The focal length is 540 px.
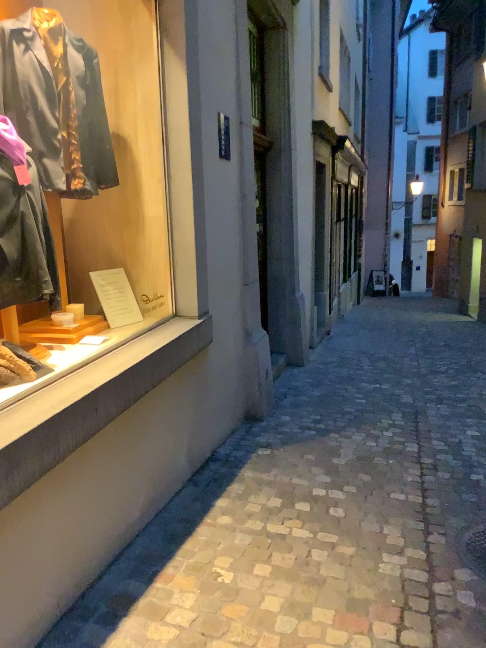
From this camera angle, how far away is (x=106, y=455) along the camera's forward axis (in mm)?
2158

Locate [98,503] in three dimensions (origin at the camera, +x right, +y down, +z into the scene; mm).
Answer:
(-569, 743, 2131)

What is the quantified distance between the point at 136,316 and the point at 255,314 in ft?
5.02

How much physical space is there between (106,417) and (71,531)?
1.38 feet

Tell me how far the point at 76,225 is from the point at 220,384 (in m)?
1.39

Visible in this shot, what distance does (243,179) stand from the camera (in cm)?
382

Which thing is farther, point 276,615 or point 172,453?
point 172,453

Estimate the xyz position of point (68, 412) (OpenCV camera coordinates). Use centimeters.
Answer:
(-60, 33, 184)

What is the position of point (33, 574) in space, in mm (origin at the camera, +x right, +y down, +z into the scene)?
(-672, 829, 1725)

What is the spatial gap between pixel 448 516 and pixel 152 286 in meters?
2.07

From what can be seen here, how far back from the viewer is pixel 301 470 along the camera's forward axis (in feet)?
10.8

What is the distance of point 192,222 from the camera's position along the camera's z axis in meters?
3.10

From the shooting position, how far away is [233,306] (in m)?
3.84

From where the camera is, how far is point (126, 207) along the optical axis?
3.16 m

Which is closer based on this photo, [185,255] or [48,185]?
[48,185]

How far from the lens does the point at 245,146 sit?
380 cm

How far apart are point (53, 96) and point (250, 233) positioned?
1.95 meters

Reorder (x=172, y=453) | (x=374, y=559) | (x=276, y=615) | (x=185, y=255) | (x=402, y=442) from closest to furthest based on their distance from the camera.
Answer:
1. (x=276, y=615)
2. (x=374, y=559)
3. (x=172, y=453)
4. (x=185, y=255)
5. (x=402, y=442)

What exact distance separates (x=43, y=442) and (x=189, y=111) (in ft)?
7.15

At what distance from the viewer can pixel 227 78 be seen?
11.3 ft

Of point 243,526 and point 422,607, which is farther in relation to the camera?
point 243,526

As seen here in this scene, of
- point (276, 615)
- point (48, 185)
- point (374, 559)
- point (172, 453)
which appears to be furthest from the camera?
point (172, 453)

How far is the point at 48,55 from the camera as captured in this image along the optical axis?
98.6 inches
